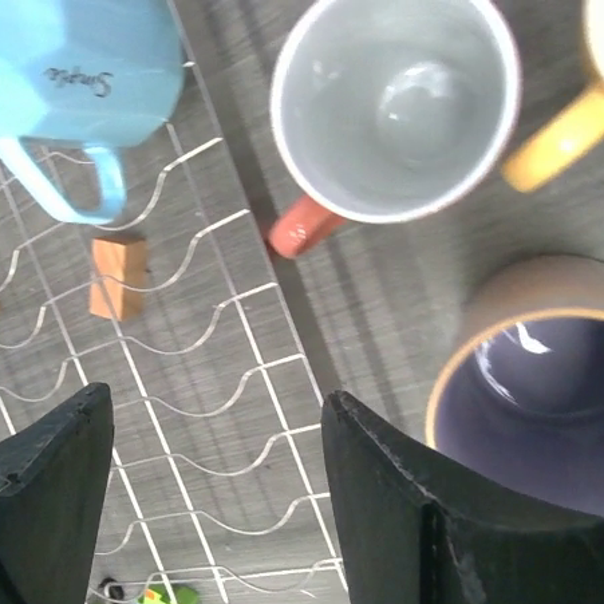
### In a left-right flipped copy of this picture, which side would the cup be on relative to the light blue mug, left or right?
left

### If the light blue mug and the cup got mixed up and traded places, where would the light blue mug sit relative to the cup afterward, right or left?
right

